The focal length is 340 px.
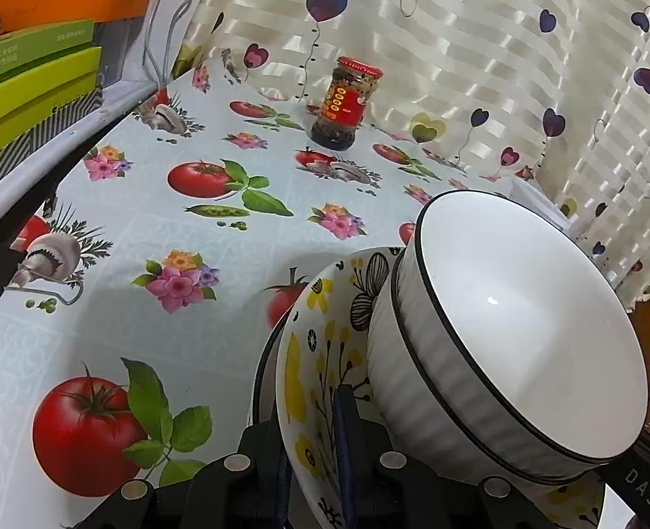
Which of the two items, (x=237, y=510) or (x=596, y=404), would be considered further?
(x=596, y=404)

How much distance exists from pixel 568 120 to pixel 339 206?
0.612m

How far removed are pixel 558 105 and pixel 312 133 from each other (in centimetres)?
55.5

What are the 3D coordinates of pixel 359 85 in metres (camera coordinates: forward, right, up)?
(0.414, 0.048, 0.245)

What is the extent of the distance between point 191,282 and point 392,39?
52.6 cm

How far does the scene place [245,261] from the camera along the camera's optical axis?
0.252 metres

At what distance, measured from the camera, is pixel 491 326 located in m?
0.146

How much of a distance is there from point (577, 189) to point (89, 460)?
3.114 ft

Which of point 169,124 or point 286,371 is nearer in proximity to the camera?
point 286,371

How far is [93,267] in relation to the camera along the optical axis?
19.9 centimetres

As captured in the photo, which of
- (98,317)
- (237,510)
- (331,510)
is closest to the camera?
(237,510)

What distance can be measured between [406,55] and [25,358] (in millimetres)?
649

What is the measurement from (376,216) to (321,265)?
122 millimetres

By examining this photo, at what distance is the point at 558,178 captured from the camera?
603 mm

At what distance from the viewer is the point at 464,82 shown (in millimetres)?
536

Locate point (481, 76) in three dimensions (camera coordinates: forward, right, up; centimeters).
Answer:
(52.0, 29.3, 36.4)

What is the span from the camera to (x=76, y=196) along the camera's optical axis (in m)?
0.239

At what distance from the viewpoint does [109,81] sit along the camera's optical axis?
0.467 metres

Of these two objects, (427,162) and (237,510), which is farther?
(427,162)

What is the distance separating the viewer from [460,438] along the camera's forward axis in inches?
3.08

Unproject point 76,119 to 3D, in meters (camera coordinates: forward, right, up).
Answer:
(0.342, -0.335, 0.215)

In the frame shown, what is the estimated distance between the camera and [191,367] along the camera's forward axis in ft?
0.577

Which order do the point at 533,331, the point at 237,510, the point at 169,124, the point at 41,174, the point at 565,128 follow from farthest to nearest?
the point at 565,128, the point at 169,124, the point at 41,174, the point at 533,331, the point at 237,510
